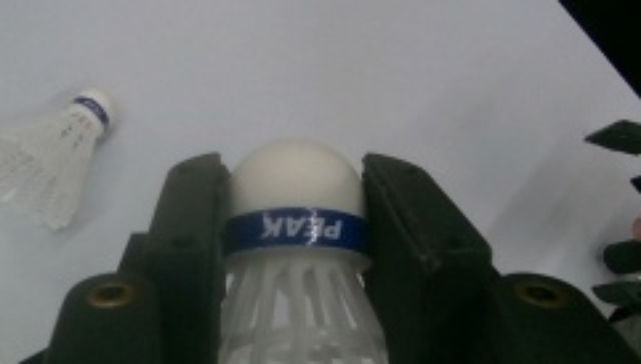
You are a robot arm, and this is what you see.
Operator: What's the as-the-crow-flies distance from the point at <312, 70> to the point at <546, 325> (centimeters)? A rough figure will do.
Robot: Around 36cm, point to point.
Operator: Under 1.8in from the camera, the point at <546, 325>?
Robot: No.
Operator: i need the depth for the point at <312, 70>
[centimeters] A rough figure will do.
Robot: Approximately 41cm.
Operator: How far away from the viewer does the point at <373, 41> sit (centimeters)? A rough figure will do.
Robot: Around 45cm.
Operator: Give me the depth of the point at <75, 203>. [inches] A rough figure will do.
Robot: Estimated at 12in.
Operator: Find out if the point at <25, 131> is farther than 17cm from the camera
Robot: Yes.
